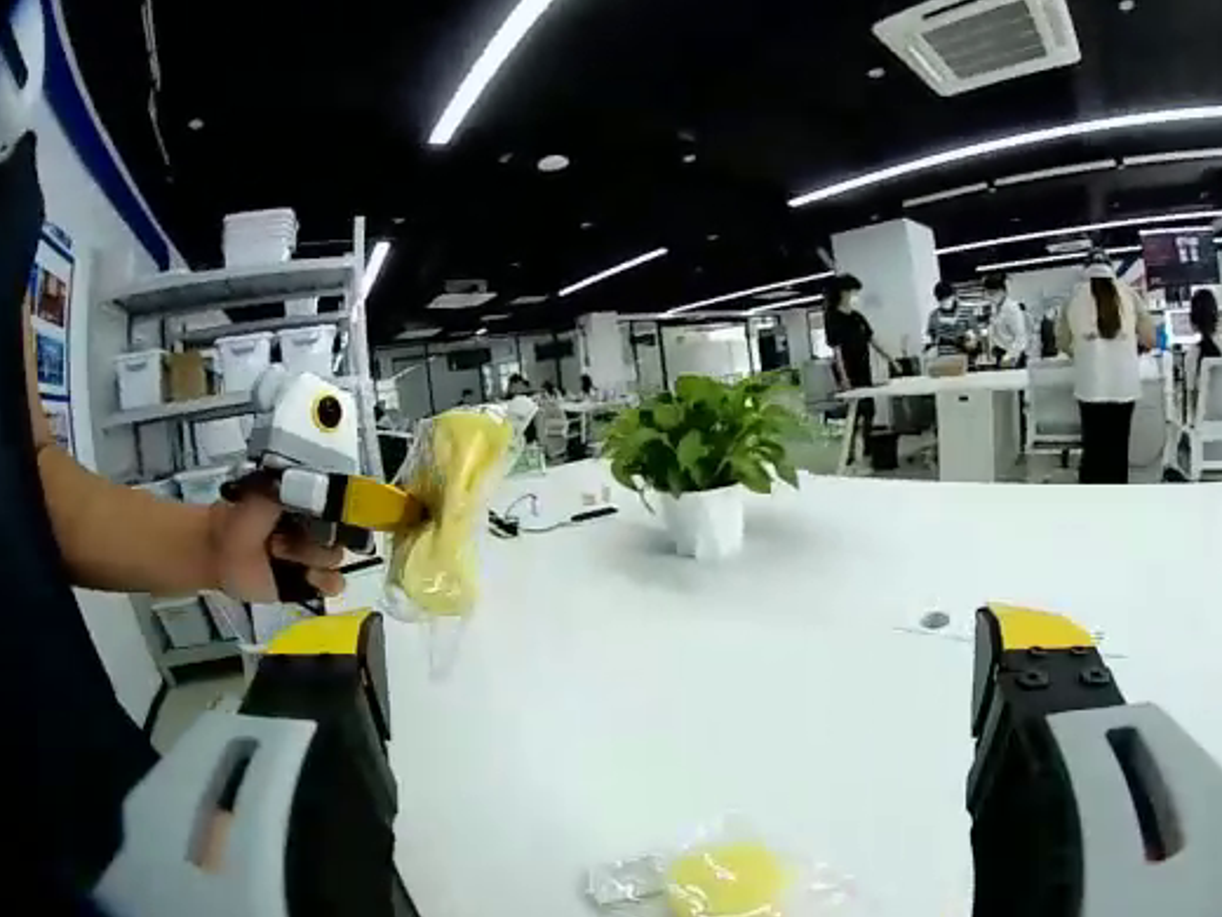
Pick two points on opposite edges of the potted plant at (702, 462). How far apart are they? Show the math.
Actual size ≈ 26.1 cm
Edge pixels: (659, 499), (774, 402)
Apparent size = sqrt((774 - 659)^2 + (499 - 402)^2) = 150 px
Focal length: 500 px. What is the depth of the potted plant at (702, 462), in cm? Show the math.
Depth = focal length * actual size / apparent size = 500 * 26.1 / 150 = 87.0 cm
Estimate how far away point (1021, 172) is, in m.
3.630
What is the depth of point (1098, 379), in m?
1.801
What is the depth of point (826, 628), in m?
0.554
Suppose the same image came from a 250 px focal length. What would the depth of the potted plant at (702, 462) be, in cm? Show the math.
Depth = focal length * actual size / apparent size = 250 * 26.1 / 150 = 43.5 cm
